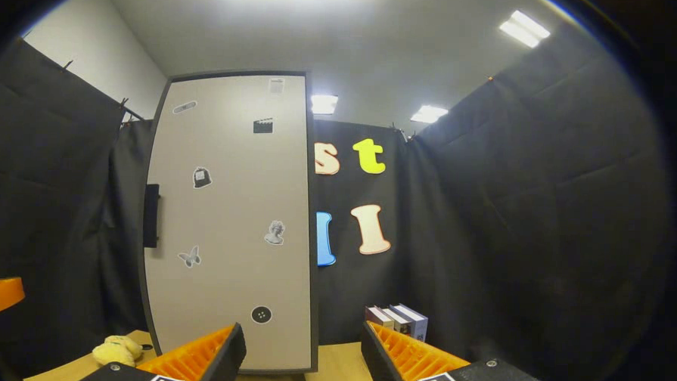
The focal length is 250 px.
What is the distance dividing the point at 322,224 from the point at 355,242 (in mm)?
186

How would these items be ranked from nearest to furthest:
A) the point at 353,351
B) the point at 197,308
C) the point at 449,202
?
the point at 197,308, the point at 353,351, the point at 449,202

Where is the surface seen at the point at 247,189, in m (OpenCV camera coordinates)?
(-0.178, -0.005, 0.457)

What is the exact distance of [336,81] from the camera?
273.5 centimetres

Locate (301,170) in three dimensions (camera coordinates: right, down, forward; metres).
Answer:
(-0.074, -0.047, 0.487)

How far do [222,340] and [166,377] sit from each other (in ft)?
0.185

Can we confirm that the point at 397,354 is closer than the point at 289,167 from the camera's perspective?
Yes

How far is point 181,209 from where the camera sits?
0.417 meters

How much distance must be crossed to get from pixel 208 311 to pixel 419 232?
97.9cm

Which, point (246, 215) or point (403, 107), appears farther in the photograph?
point (403, 107)

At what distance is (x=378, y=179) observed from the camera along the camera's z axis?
1.300 m

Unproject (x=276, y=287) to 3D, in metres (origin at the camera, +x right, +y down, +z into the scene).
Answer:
(-0.117, 0.212, 0.423)

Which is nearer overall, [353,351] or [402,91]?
[353,351]

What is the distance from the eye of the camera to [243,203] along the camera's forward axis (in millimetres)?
449

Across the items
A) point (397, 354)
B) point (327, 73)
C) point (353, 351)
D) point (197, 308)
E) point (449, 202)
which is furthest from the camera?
point (327, 73)

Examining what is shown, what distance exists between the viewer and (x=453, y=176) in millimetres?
1010

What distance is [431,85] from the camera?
271.8 cm

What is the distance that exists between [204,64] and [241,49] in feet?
1.562

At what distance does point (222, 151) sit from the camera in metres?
0.466

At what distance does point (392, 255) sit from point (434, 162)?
0.566m

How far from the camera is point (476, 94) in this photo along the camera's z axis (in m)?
0.851

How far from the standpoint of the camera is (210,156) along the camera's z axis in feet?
1.504

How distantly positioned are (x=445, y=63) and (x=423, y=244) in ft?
8.113
